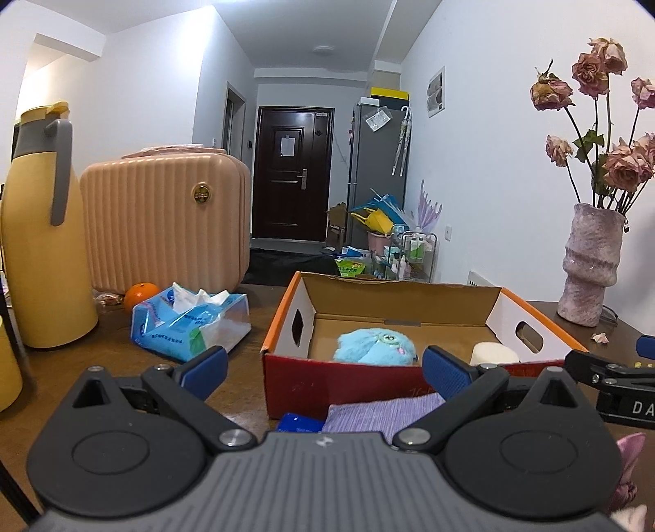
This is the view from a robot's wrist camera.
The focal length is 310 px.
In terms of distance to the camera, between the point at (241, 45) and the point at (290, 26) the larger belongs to the point at (241, 45).
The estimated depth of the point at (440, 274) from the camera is 1.9 m.
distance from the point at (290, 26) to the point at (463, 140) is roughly 2.4 m
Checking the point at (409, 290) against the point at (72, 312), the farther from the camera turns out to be the point at (409, 290).
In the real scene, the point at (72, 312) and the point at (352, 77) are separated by 4.6 m, point to point.
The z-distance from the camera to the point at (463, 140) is 1.5 m.
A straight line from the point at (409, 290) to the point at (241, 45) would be 4.0 m long.
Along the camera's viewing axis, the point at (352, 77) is 3.8 m out.
